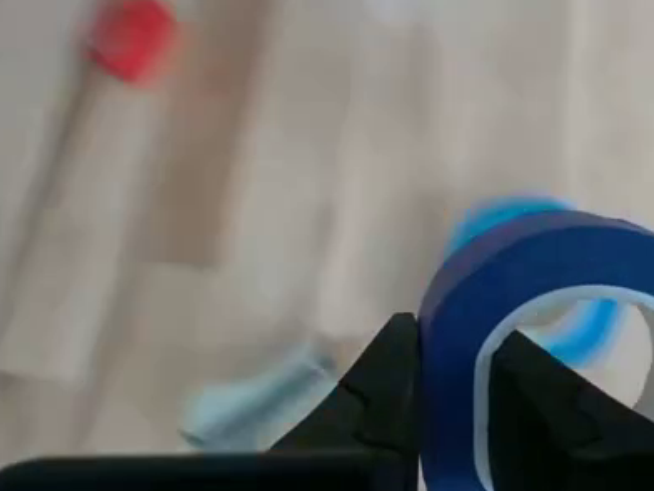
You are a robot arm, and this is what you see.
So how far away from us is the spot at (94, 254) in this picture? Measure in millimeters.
About 238mm from the camera.
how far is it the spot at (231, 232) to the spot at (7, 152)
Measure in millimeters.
Around 110mm.
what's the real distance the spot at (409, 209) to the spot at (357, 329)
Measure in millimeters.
Around 54mm.
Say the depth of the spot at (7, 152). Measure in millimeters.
It's roughly 258mm from the lens.
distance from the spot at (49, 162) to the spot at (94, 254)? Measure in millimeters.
approx 50mm
